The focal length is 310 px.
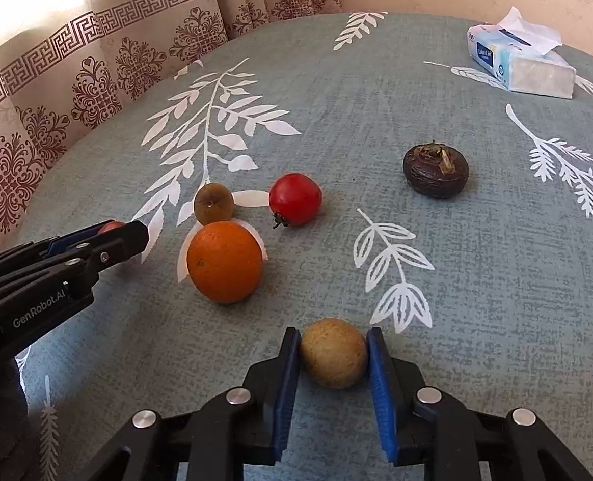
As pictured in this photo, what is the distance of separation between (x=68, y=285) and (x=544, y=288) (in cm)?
21.0

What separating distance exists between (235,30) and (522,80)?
575 millimetres

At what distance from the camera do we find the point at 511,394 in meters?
0.092

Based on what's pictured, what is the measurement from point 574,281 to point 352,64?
0.318m

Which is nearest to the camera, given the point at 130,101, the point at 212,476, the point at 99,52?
the point at 212,476

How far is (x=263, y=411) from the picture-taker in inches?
2.90

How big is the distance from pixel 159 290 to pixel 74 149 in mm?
294

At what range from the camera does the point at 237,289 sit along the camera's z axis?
0.139m

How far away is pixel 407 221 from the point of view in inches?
6.39

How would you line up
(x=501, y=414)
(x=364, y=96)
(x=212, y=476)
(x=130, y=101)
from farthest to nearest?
1. (x=130, y=101)
2. (x=364, y=96)
3. (x=501, y=414)
4. (x=212, y=476)

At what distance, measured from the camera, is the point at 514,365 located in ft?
0.326

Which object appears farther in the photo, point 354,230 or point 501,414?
point 354,230

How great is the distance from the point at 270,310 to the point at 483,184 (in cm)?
14.7

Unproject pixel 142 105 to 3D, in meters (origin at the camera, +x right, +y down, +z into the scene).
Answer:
(-0.214, -0.185, 0.365)

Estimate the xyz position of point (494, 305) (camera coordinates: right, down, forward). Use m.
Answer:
(0.089, 0.029, 0.119)

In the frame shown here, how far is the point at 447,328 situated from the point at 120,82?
0.576 m

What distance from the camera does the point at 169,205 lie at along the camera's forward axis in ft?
0.708

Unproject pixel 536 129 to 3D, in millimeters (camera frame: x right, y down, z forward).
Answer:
(196, -99, 193)

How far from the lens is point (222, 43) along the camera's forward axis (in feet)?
1.798

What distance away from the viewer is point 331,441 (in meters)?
0.098

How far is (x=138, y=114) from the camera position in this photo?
34.4cm

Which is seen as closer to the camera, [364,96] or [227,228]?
[227,228]

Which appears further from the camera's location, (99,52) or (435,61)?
(99,52)
